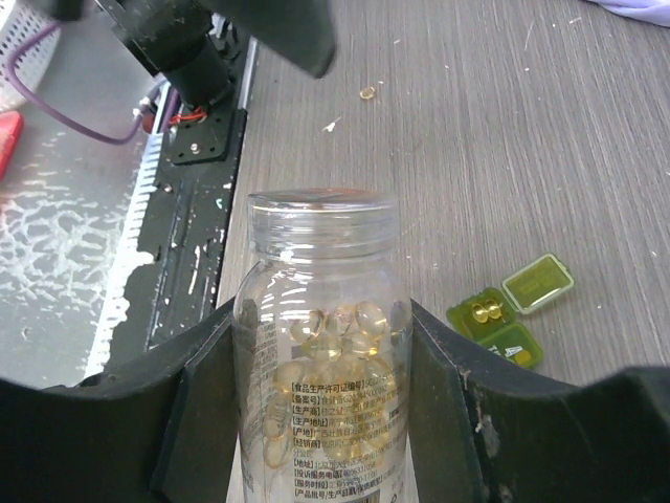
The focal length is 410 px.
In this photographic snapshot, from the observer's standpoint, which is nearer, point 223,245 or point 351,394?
point 351,394

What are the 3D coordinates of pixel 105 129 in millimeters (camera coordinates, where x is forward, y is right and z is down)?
(529, -291, -164)

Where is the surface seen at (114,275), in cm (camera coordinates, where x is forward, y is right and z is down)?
(42.1, -22.1, 1.9)

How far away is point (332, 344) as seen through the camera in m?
0.095

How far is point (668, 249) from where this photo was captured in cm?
27.9

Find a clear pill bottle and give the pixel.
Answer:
[322, 346]

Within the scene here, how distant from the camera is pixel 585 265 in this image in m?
0.292

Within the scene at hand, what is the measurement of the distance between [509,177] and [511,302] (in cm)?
11.3

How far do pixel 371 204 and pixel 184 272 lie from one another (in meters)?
0.336

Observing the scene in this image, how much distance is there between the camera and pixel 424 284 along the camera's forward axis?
32.2 cm

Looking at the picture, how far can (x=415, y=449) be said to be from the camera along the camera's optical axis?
4.45 inches

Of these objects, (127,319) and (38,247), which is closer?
(127,319)

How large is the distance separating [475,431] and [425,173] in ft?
1.042

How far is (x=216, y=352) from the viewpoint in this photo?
0.332 ft

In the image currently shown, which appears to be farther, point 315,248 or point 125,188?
point 125,188

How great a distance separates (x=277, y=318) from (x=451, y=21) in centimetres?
43.8

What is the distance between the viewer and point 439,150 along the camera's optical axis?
36.6cm

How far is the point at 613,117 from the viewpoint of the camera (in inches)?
12.92
